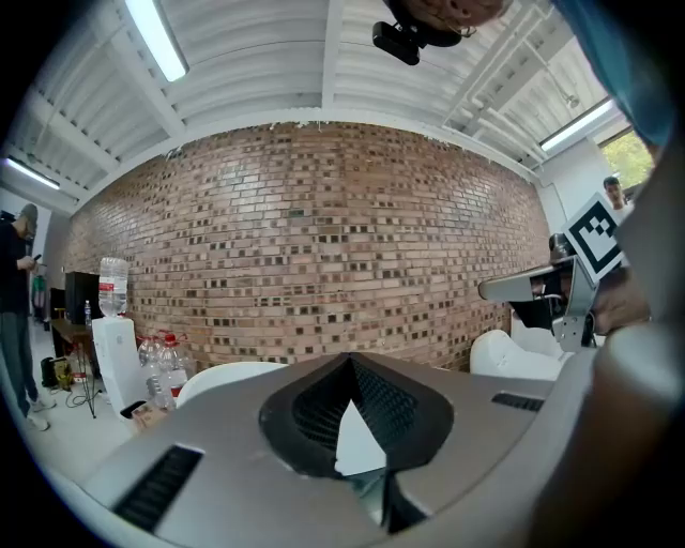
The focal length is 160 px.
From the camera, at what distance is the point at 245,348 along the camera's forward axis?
858 mm

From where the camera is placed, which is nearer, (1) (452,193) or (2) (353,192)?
(2) (353,192)

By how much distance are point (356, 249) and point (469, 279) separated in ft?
3.13

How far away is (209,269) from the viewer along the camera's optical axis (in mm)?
877

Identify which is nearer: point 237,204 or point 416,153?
point 237,204

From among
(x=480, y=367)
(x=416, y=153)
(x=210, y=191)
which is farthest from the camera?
(x=416, y=153)

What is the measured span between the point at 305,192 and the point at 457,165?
1503mm

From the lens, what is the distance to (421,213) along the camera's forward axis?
1110 millimetres

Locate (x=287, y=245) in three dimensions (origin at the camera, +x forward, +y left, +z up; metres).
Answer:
(0.960, 0.356, 0.153)

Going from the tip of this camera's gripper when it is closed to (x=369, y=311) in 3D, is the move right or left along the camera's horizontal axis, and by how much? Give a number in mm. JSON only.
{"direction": "right", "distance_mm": 147}

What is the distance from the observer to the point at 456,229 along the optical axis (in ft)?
3.76

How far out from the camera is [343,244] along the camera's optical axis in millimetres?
1006

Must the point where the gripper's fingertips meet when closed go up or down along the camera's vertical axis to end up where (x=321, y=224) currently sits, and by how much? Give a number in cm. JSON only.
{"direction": "up", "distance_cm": 34.9}

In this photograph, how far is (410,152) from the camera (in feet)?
3.85

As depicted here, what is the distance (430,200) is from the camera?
1.14 metres

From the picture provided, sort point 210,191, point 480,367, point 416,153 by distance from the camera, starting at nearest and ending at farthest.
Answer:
point 480,367 < point 210,191 < point 416,153

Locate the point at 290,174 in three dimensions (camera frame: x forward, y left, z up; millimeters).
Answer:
(1012, 383, 674)

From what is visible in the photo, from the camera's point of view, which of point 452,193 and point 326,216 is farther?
point 452,193

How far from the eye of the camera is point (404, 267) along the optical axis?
1043 millimetres

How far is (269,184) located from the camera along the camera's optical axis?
985 millimetres

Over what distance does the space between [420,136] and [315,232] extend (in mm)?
1437

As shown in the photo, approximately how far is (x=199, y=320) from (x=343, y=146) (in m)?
1.64

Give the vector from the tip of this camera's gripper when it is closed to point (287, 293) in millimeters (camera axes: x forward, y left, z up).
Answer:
(821, 353, -87)

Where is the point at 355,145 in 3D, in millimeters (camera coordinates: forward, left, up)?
(1109, -88, 1013)

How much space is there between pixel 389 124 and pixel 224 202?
5.144ft

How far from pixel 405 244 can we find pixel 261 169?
1.16m

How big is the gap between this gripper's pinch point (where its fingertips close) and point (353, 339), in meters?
0.92
